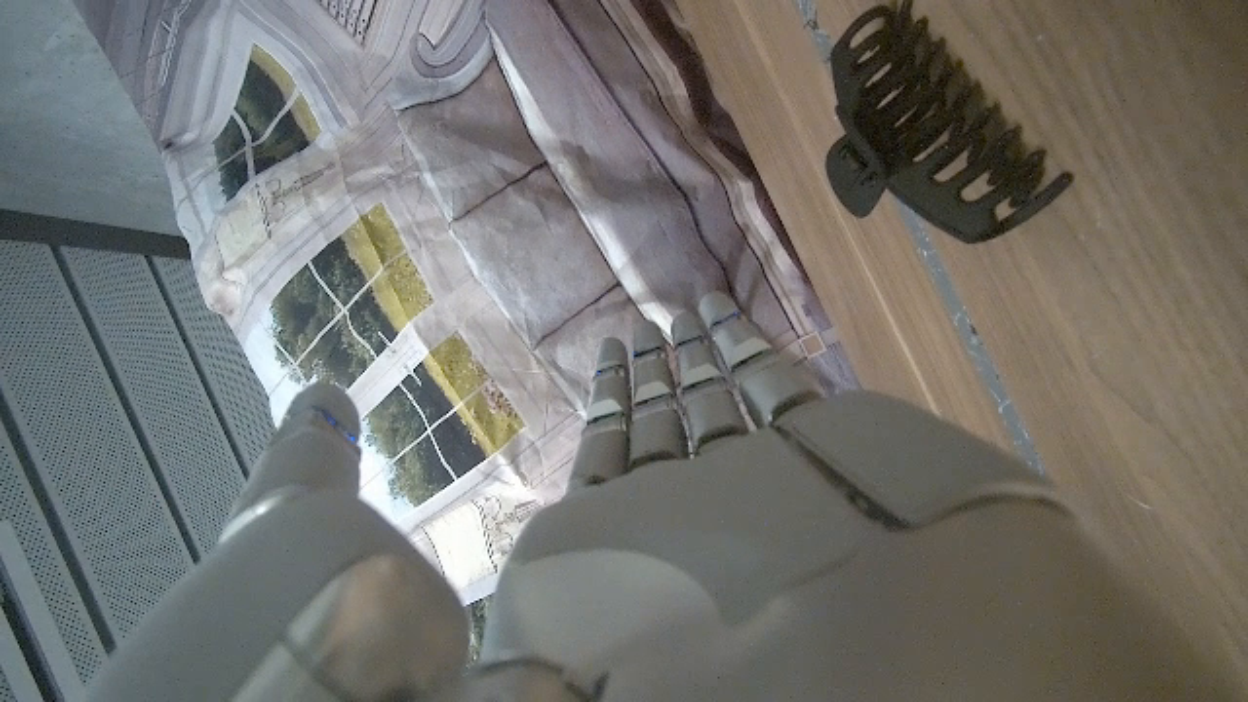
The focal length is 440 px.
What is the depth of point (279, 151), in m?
0.622
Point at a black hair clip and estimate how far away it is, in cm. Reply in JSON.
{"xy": [917, 149], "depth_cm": 18.5}
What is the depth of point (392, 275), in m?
0.544
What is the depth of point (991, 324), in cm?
24.0
